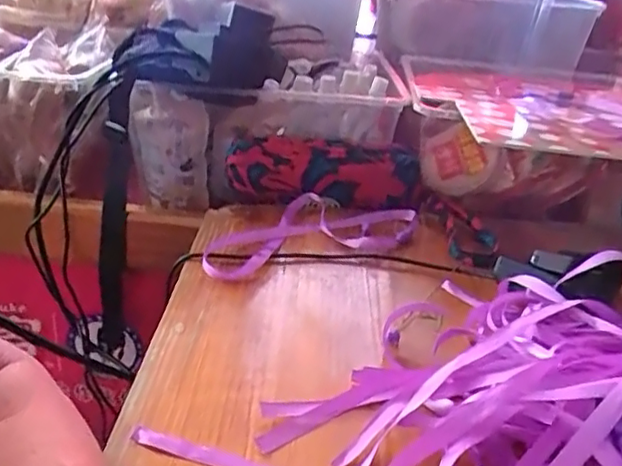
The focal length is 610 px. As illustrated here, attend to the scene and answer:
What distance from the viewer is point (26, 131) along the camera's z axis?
61.3 cm

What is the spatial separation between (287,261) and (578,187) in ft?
1.030

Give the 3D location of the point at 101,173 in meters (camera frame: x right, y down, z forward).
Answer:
(-0.205, -0.058, 0.594)

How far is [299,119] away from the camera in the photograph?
61.1 cm

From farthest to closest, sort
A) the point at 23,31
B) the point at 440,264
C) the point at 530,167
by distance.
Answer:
the point at 23,31
the point at 530,167
the point at 440,264

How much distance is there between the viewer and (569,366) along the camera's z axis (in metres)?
0.311

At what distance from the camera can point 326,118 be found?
0.596 meters

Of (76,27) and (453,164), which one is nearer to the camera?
(453,164)

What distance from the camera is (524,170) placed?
611mm

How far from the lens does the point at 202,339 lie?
0.392 meters

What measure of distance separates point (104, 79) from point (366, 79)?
0.871 ft

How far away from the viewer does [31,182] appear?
649 mm

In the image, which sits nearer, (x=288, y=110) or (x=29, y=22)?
(x=288, y=110)

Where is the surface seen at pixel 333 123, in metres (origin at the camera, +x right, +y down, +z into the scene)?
(0.022, -0.107, 0.592)

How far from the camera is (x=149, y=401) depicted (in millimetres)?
341

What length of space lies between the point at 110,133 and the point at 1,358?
1.128 feet

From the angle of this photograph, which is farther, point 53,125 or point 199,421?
point 53,125

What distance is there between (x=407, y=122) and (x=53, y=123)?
0.344 meters

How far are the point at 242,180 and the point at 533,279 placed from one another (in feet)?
0.915

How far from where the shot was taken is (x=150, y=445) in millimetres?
311

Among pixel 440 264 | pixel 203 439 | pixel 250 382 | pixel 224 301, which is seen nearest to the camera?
pixel 203 439

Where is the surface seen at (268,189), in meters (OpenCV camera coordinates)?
(-0.039, -0.040, 0.564)

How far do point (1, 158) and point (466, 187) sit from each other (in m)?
0.502
